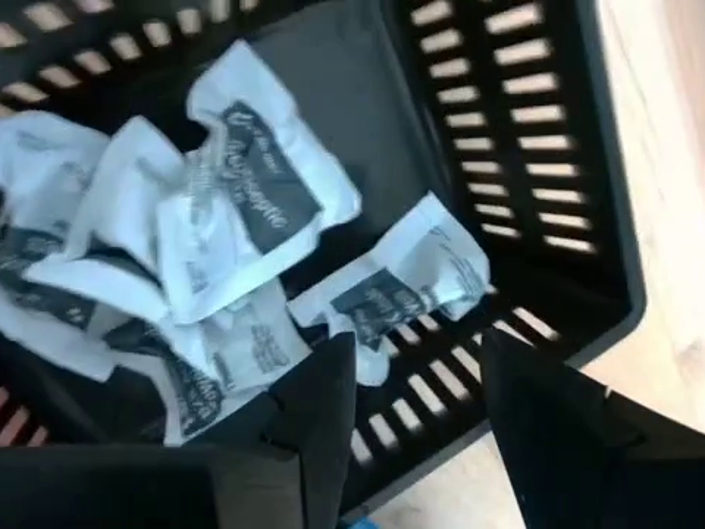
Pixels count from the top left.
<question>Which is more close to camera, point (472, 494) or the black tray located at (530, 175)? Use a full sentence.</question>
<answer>Of point (472, 494) and the black tray located at (530, 175), the one in front from the camera's view is the black tray located at (530, 175).</answer>
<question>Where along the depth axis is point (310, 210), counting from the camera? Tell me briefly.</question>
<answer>Point (310, 210) appears at a camera distance of 0.124 meters.</answer>
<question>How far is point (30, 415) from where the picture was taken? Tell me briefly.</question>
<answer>In camera coordinates, point (30, 415) has a depth of 0.121 meters.</answer>
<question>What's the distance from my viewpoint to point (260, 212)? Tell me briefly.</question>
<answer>The camera depth at point (260, 212) is 0.121 meters.</answer>
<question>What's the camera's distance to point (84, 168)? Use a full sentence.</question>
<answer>From where the picture was taken, point (84, 168) is about 0.110 meters away.</answer>
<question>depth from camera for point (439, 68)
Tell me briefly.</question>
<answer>Looking through the camera, point (439, 68) is about 0.120 meters away.</answer>
